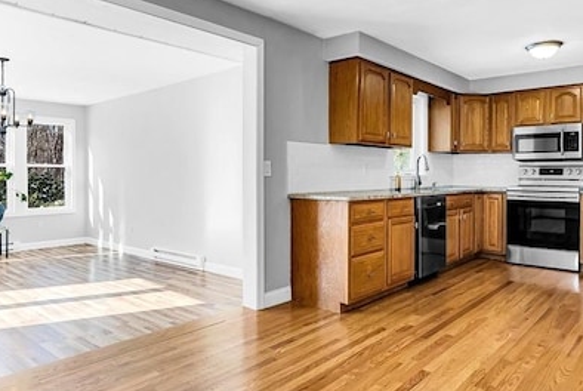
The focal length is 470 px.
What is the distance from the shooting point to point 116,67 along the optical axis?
5.40 metres

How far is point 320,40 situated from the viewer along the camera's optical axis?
4.33m

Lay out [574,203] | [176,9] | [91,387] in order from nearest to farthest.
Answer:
[91,387] → [176,9] → [574,203]

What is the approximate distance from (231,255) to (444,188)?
2660mm

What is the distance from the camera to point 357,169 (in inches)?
190

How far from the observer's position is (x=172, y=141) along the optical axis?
6259 mm

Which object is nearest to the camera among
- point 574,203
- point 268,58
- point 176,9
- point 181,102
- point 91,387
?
point 91,387

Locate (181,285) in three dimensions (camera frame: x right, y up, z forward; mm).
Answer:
(-1102, -898, 4843)

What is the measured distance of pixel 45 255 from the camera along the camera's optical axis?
6788mm

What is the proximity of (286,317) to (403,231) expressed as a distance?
4.48 feet

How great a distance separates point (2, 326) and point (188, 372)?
1.74 meters

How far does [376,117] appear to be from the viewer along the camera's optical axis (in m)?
4.47

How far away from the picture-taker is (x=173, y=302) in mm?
4131

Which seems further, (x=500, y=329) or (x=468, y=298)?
(x=468, y=298)

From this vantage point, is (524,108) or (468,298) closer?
(468,298)

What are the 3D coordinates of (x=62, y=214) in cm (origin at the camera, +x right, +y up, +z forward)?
(-366, -29, 780)

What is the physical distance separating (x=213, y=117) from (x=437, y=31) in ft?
8.94

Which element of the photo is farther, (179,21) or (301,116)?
(301,116)

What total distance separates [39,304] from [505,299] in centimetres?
395

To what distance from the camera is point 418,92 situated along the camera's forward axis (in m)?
5.23

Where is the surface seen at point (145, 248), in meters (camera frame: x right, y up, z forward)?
(-2.02, -0.73, 6.72)

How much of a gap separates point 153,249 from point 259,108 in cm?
347

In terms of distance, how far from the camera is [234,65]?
5.34 meters
